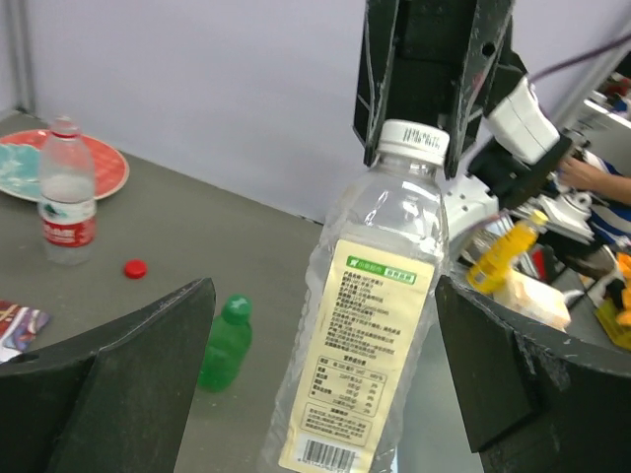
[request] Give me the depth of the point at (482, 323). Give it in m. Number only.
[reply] 0.104
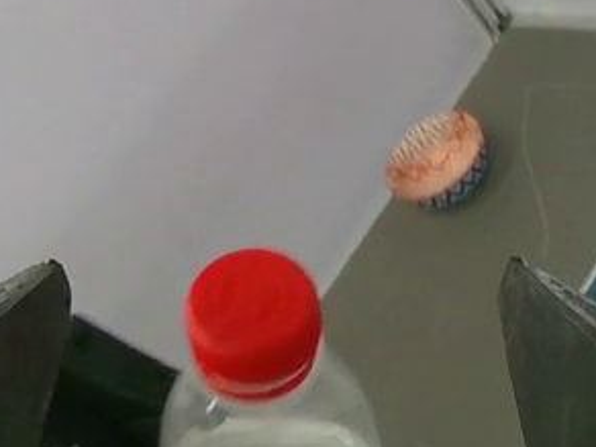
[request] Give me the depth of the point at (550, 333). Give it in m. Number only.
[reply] 0.122
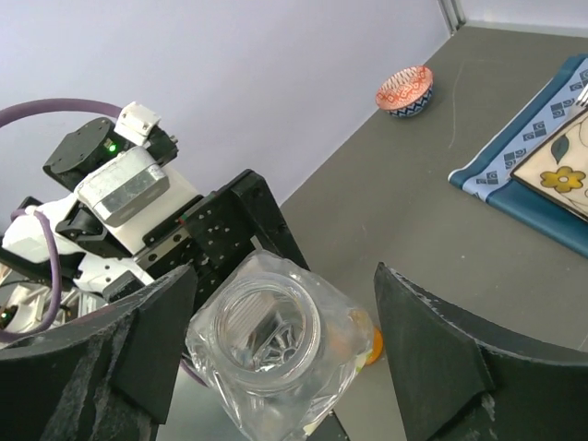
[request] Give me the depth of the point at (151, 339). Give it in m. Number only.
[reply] 0.100
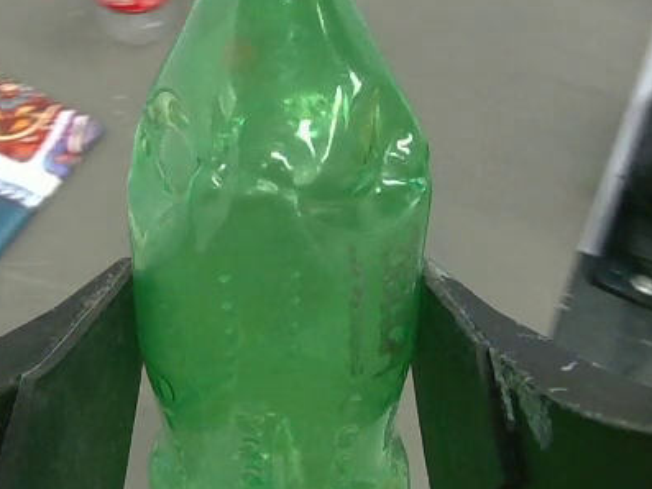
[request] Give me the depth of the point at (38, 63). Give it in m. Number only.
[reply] 0.526
